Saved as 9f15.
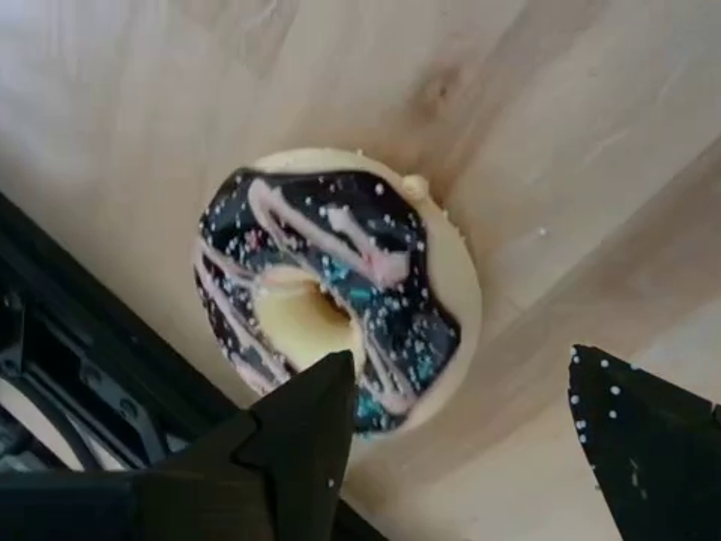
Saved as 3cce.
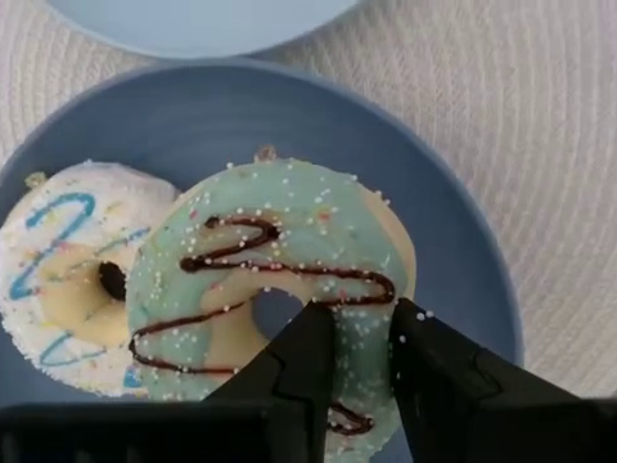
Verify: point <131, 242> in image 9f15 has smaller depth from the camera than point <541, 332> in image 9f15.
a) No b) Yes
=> a
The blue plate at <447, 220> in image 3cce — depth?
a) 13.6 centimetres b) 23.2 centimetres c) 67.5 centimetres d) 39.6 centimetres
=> a
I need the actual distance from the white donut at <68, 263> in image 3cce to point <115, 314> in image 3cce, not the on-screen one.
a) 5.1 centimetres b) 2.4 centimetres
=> b
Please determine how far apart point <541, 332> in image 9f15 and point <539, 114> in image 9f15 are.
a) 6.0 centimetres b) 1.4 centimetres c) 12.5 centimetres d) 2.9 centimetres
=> a
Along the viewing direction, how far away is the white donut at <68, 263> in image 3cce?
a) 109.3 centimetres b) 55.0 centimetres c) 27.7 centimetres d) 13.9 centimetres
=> d
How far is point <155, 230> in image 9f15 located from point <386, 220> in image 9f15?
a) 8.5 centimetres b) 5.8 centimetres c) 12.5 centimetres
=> c
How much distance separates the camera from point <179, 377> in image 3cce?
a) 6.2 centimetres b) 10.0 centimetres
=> b
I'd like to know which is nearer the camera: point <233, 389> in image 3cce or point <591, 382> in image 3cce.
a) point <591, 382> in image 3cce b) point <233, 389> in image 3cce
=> b
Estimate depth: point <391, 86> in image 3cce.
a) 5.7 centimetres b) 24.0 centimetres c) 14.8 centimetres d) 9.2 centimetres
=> c
